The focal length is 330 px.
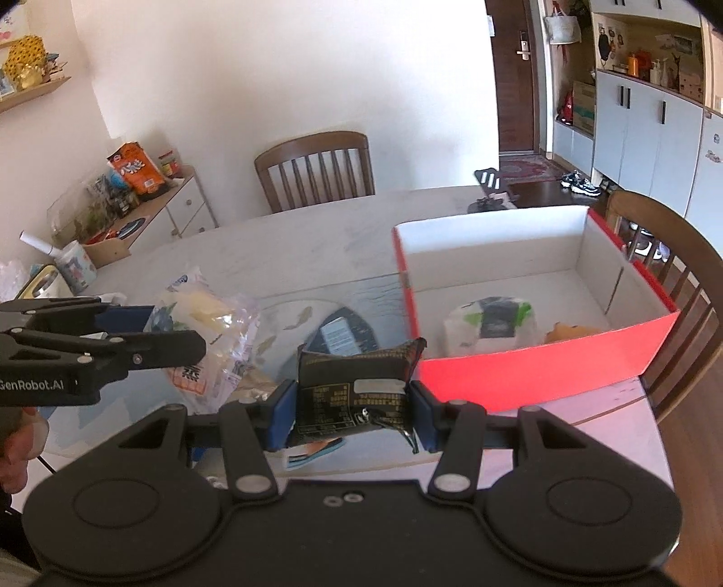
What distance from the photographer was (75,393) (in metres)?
0.097

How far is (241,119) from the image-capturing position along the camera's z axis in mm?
1089

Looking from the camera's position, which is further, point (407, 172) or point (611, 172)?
point (611, 172)

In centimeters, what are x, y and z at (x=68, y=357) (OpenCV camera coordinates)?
(-11.5, 1.9, 9.9)

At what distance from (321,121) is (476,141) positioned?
2.021ft

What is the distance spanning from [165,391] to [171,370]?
0.296 metres

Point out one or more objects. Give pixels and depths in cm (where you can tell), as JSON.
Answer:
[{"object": "round glass mat", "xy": [294, 316]}, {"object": "dark snack packet", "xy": [353, 389], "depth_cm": 12.9}, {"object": "red box", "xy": [532, 370], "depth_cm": 25.3}]

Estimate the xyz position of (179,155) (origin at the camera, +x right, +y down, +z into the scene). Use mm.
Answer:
(-712, -630, 1152)

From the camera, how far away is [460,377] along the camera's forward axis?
25.7 centimetres

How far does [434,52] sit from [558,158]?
203.6cm

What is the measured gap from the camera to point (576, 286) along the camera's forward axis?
39.8 cm

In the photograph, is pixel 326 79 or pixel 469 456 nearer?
pixel 469 456

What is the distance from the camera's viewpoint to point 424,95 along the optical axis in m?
1.060

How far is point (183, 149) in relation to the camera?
3.723 ft

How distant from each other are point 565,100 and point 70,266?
312.4 cm

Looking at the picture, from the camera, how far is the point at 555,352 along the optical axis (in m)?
0.233

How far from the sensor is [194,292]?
18.2 cm

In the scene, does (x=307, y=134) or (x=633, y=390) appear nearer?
(x=633, y=390)
